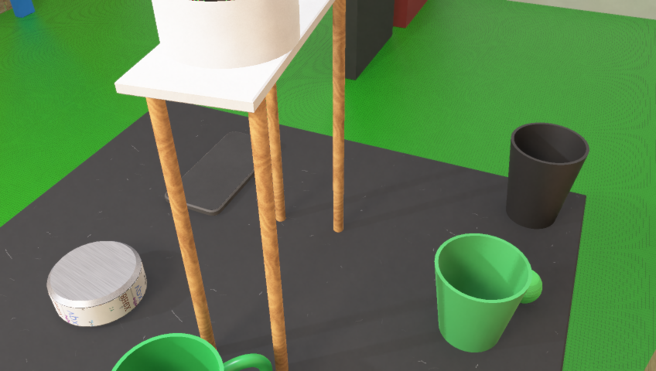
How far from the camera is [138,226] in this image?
65.1cm

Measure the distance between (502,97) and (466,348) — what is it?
2.158 metres

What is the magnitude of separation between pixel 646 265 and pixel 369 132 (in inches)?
41.73

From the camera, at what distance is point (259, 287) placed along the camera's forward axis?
57.9 centimetres

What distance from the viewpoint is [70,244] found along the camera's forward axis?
2.063ft

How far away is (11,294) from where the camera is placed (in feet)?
1.887

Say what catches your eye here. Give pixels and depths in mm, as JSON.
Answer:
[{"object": "phone", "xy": [219, 175], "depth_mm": 709}]

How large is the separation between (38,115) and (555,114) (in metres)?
2.122

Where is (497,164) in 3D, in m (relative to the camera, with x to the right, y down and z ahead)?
(0.613, -0.077, 2.137)

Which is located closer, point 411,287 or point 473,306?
point 473,306

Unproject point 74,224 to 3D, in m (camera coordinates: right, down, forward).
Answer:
(-0.281, 0.043, 0.654)

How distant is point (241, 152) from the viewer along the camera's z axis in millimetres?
745

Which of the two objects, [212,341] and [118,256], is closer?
[212,341]

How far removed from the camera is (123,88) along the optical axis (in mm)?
331

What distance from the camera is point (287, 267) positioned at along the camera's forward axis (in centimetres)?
60.0

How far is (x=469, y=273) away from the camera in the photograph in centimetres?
53.9

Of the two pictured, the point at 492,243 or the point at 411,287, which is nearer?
the point at 492,243

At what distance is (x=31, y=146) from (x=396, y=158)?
1.940m
